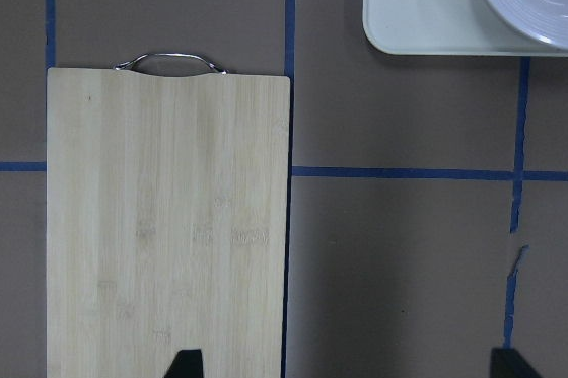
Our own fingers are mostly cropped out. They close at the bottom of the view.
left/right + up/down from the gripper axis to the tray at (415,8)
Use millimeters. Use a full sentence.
The alignment correction needed for the tray at (415,8) in the gripper frame is 94 mm to the right and 205 mm up.

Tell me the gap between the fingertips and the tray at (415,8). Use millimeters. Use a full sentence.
The tray at (415,8) sits 404 mm from the gripper's fingertips.

